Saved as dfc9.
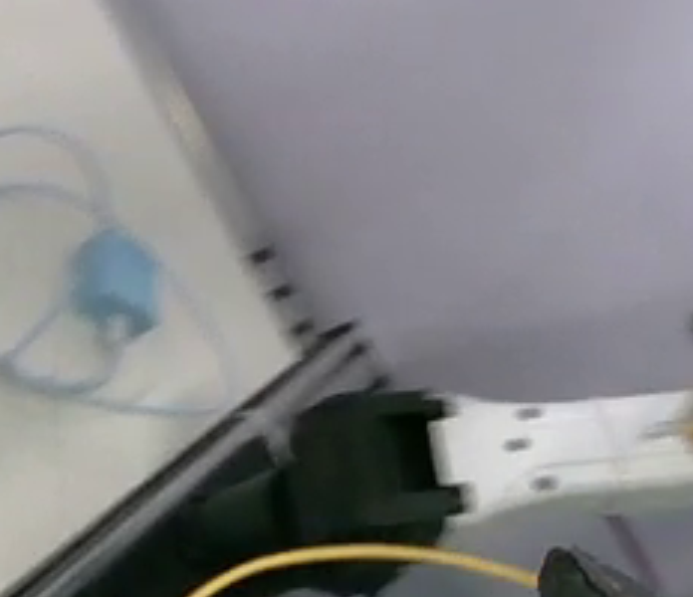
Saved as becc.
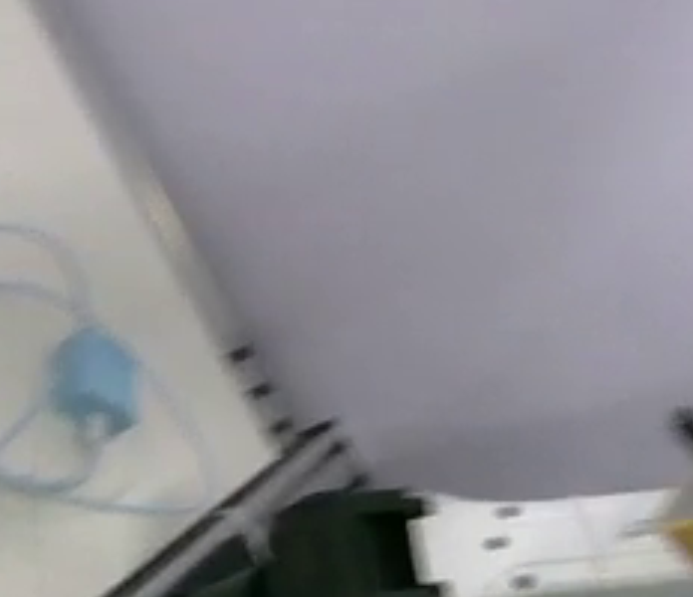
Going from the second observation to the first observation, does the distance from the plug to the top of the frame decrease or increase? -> Decrease
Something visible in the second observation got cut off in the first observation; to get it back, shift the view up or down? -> Up
